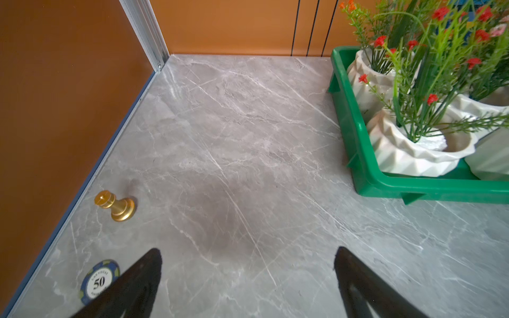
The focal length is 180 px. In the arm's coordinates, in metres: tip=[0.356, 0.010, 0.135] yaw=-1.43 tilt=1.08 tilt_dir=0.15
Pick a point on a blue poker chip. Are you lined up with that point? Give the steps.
Blue poker chip: pixel (99, 280)
Spot straight below the gripper: (252, 274)
Error right in the picture ≈ -0.170 m
Error up in the picture ≈ -0.004 m
Picture right, in the arm's axes = (cos(yaw), sin(yaw)) = (cos(-1.43), sin(-1.43)) = (0.140, -0.990)
Picture up, in the arm's axes = (-sin(yaw), cos(yaw)) = (0.990, 0.140)
Move = error right × picture right + error up × picture up = -0.170 × (0.140, -0.990) + (-0.004) × (0.990, 0.140) = (-0.028, 0.168) m
New position = tip + move = (0.356, 0.010) + (-0.028, 0.168) = (0.328, 0.178) m
Distance to move = √((-0.028)² + 0.168²) = 0.170 m
Lined up (within 0.02 m)? 0.170 ≥ 0.02, so no
